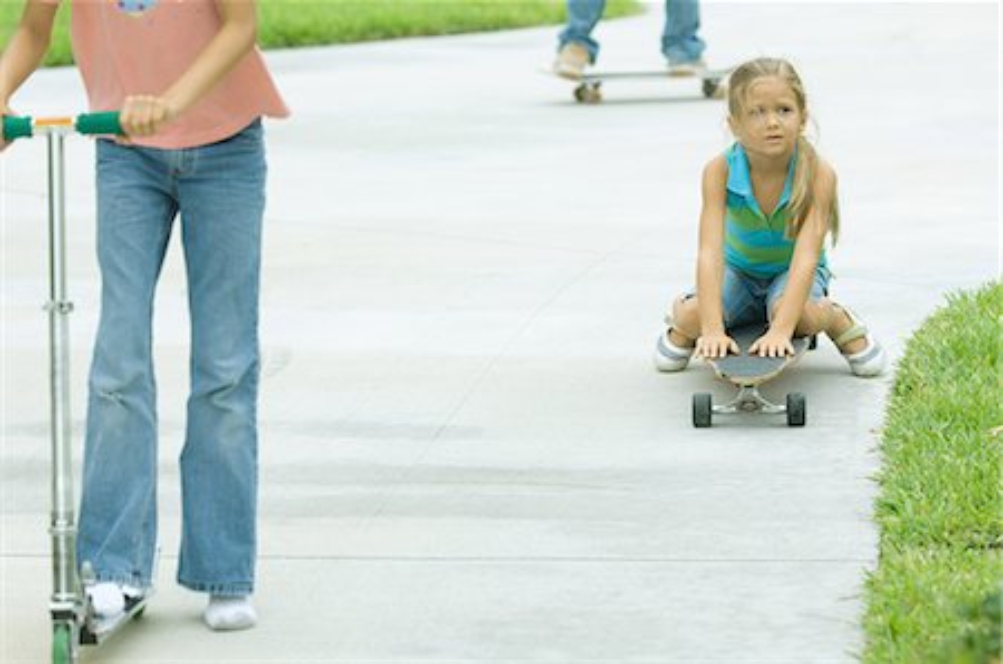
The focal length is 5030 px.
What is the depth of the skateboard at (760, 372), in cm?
1411.2
